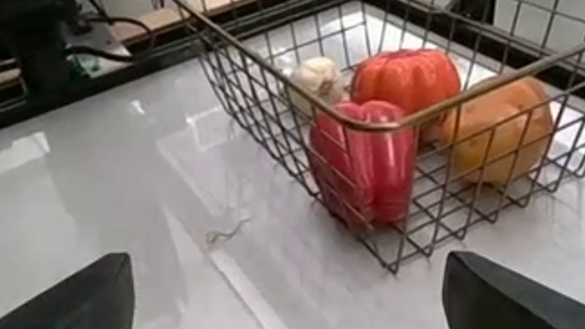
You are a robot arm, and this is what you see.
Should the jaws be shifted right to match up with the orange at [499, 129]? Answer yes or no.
yes
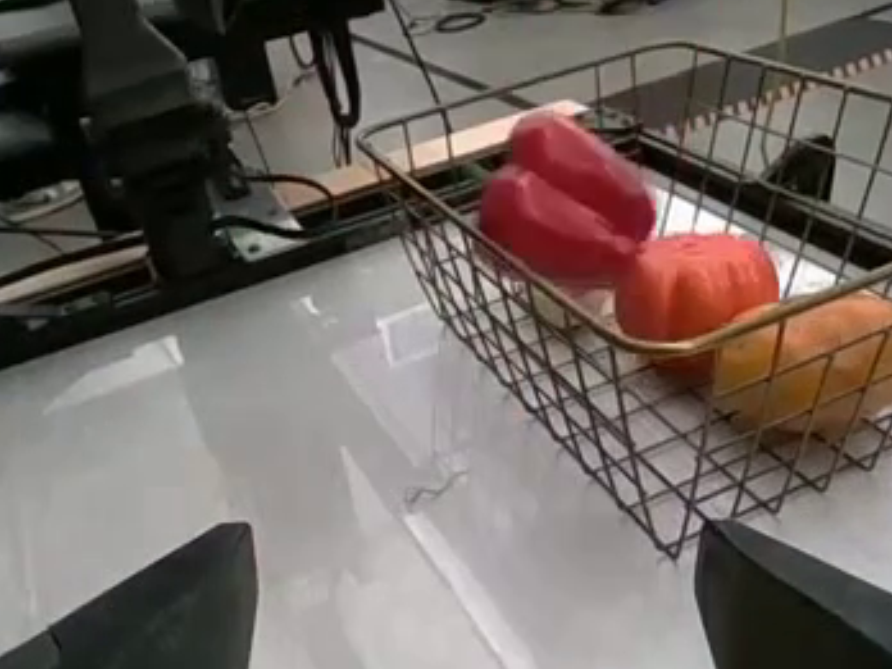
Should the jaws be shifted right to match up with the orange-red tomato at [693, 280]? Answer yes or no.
yes
